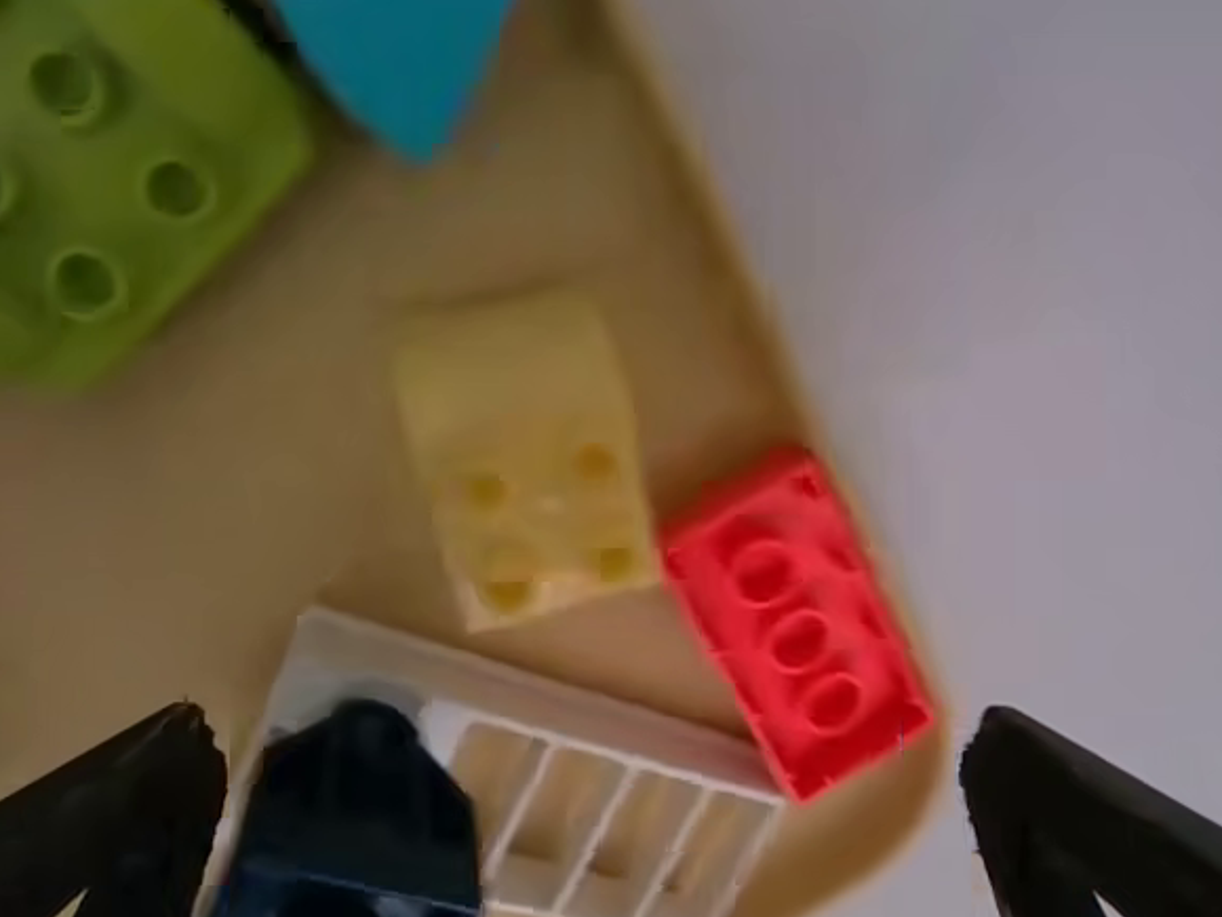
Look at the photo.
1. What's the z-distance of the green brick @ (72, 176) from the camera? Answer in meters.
0.102
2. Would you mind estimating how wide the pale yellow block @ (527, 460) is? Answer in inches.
1.4
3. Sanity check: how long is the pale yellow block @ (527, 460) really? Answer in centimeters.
5.2
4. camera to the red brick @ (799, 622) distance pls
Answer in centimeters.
15.8
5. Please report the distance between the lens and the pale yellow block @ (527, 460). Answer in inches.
5.2
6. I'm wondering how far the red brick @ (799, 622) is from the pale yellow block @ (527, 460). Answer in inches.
2.6
